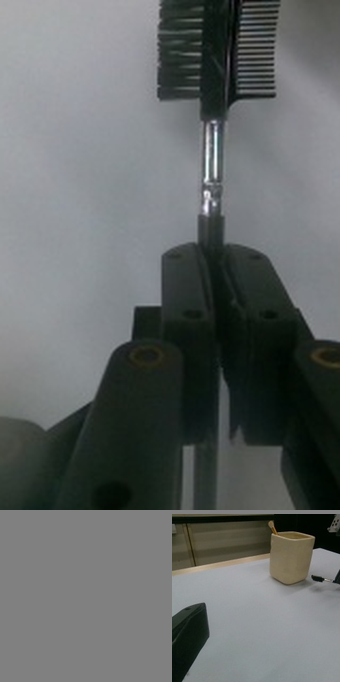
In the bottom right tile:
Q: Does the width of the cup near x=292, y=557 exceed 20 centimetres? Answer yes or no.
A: no
